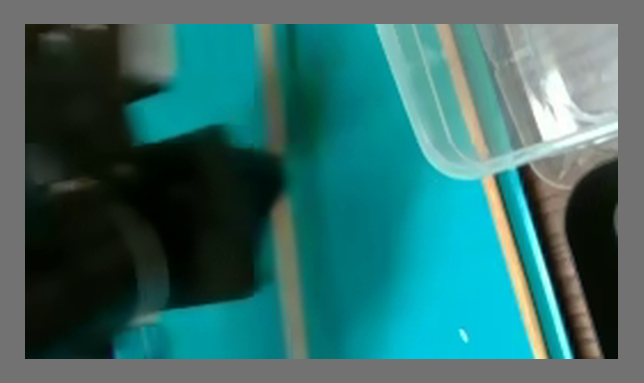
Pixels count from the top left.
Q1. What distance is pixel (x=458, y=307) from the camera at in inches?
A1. 14.5 in

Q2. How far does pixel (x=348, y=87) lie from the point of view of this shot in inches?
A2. 16.0 in

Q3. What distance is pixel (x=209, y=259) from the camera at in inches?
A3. 11.7 in

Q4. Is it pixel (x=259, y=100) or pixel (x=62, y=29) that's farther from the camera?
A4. pixel (x=259, y=100)

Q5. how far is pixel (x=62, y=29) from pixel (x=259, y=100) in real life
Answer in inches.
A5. 6.6 in

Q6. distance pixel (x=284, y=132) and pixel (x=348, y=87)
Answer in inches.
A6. 2.0 in

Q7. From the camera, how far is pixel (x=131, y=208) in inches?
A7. 11.4 in

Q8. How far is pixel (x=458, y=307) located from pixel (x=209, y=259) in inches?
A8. 5.4 in

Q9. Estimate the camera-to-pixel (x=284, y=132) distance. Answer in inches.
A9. 17.1 in

